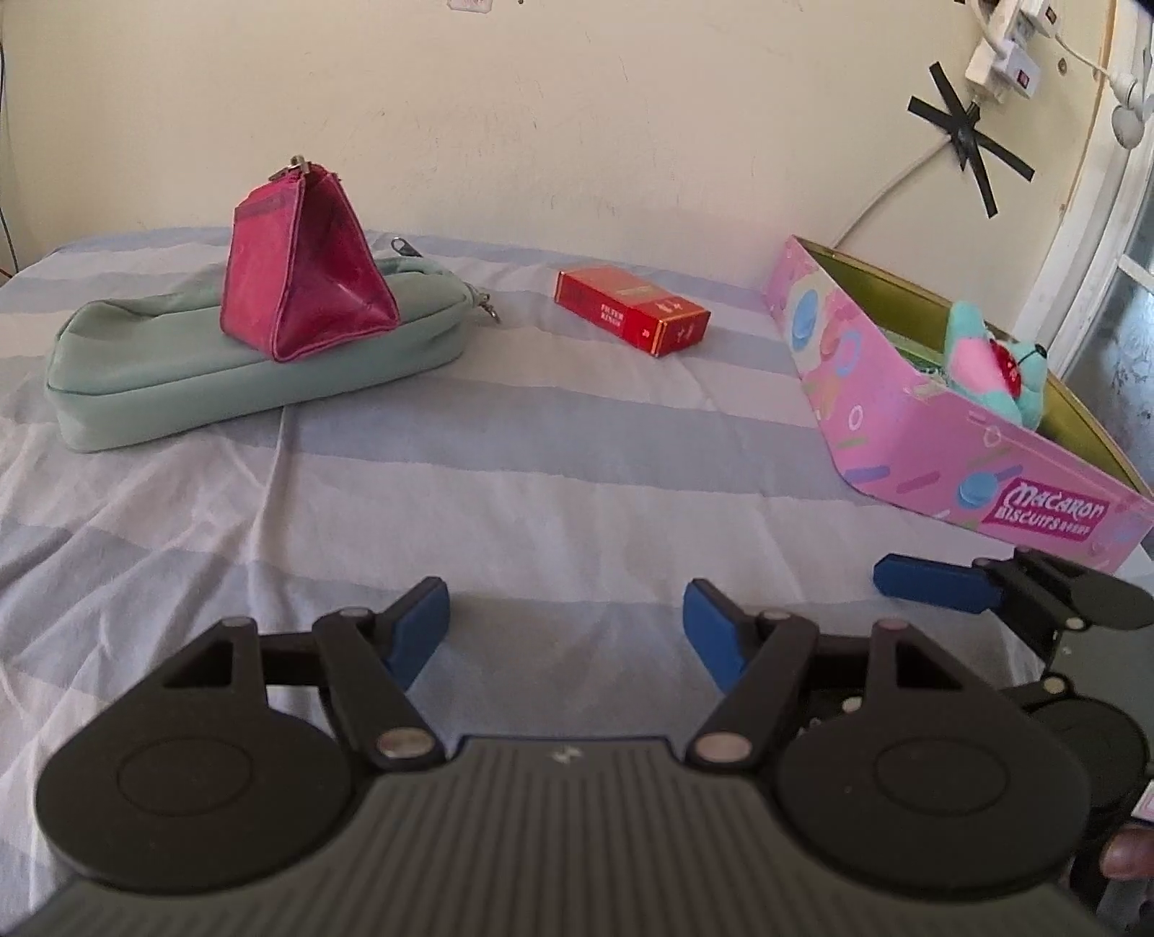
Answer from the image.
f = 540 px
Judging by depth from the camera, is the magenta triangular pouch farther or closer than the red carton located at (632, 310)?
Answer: closer
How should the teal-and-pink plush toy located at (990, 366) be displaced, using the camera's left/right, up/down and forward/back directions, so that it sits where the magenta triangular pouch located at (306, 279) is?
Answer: left: 0.357m; up: 0.002m; back: 0.092m
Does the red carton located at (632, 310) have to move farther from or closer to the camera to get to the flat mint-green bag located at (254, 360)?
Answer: closer
